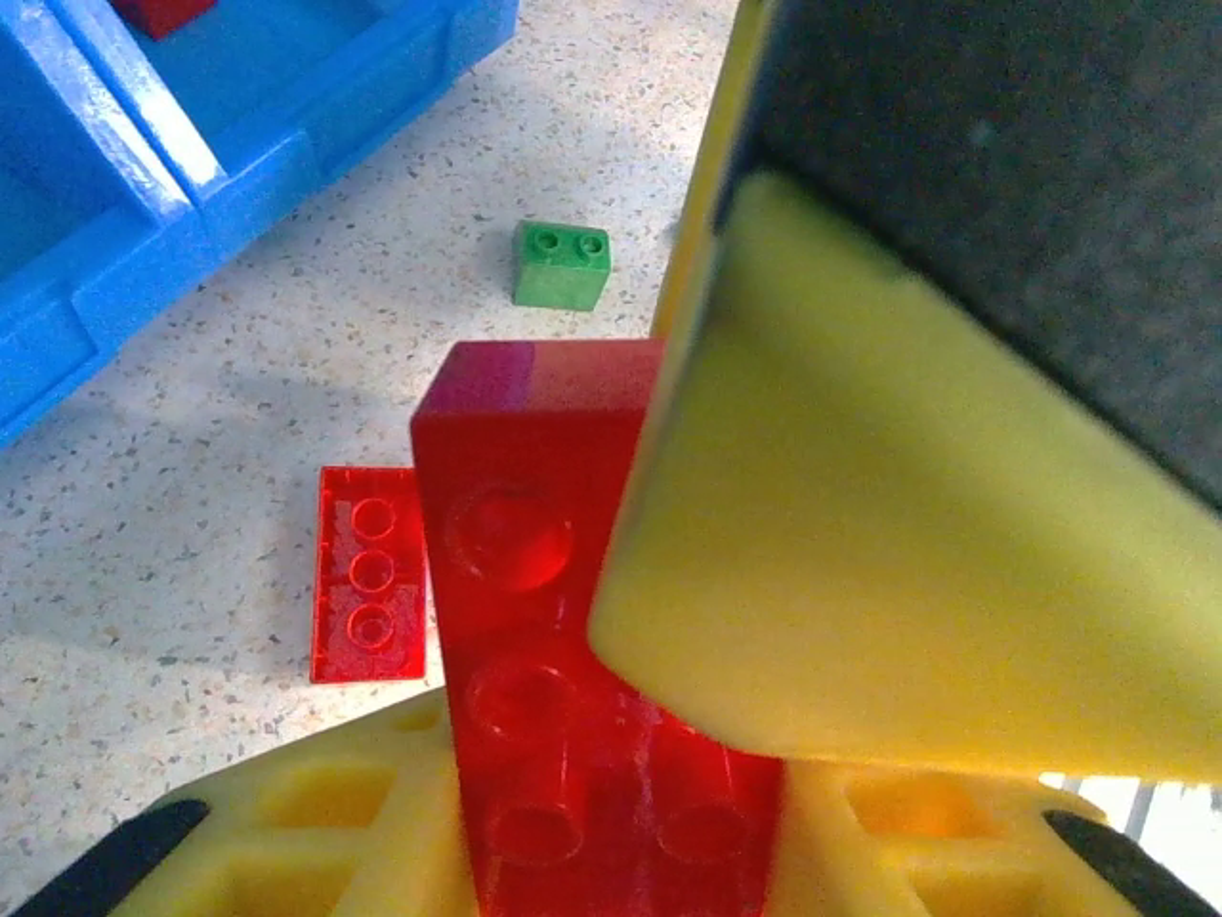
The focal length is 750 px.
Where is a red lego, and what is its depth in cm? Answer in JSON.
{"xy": [371, 535], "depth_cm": 22.4}
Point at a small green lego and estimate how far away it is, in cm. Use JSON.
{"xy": [562, 258], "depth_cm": 26.4}
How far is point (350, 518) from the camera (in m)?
0.224
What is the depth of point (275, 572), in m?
0.234
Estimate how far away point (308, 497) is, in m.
0.243
